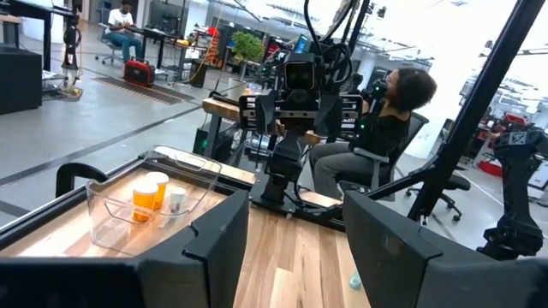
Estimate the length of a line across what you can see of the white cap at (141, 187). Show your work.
Real span ≈ 4.5 cm
Edge pixels: (133, 187), (157, 187)
Span in pixels = 157 − 133 = 24 px
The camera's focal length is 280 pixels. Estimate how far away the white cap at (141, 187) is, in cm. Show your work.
Depth = focal length × real span / span in pixels = 280 × 4.5 / 24 = 52.5 cm
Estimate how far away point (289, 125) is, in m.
0.471
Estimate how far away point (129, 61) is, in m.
4.955
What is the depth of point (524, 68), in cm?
414.2
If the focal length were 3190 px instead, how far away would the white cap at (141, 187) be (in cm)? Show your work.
Depth = focal length × real span / span in pixels = 3190 × 4.5 / 24 = 598.1 cm
